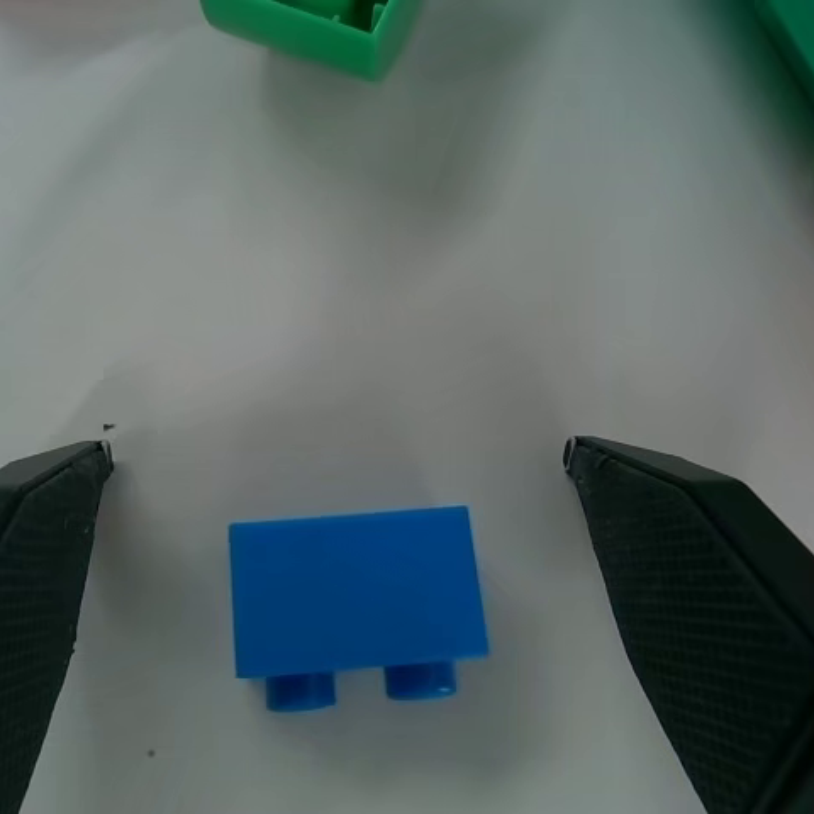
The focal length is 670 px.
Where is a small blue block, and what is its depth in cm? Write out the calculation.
Pixel: (355, 592)
Edge pixels: (232, 620), (483, 600)
Apparent size = √((483 − 232)² + (620 − 600)²) = 252 px
Real size ≈ 2.9 cm
Distance from the camera = focal length × real size / apparent size = 670 × 2.9 / 252 = 7.7 cm
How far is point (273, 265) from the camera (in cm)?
11.1
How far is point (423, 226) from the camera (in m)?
0.112
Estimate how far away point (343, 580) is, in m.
0.079
